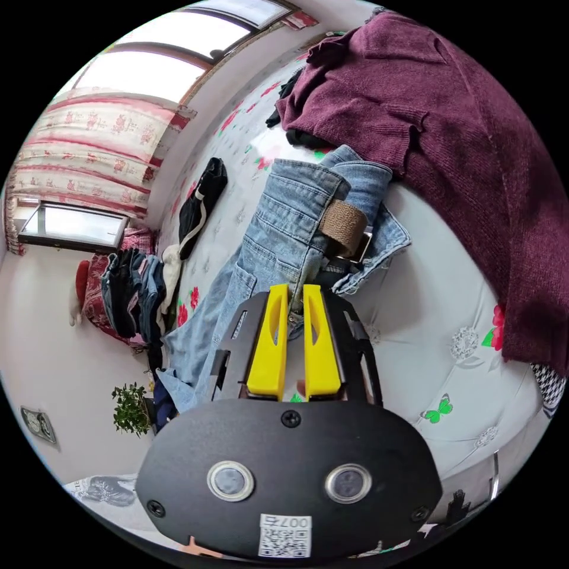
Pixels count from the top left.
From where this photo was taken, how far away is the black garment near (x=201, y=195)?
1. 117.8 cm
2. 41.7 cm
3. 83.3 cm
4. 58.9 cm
4. 58.9 cm

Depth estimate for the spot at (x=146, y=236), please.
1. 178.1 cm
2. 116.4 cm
1. 178.1 cm

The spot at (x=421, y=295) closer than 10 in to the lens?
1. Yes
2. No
1. Yes

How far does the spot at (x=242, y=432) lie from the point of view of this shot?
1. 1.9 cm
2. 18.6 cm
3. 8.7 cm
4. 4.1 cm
4. 4.1 cm

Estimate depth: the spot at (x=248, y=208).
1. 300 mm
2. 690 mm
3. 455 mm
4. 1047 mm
3. 455 mm

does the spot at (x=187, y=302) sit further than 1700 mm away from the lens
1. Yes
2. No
2. No

